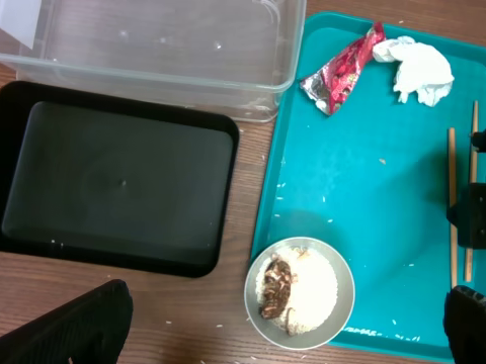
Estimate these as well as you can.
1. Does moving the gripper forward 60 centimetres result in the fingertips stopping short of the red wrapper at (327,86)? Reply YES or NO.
NO
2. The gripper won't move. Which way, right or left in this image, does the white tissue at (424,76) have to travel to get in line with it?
Left
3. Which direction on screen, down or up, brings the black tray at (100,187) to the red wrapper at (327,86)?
Up
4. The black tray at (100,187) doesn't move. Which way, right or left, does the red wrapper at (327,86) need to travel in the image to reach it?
Left
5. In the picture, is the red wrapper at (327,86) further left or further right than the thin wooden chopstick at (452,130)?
Left
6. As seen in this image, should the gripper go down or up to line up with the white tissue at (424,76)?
Up
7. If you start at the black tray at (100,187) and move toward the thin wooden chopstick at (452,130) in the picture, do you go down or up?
Up
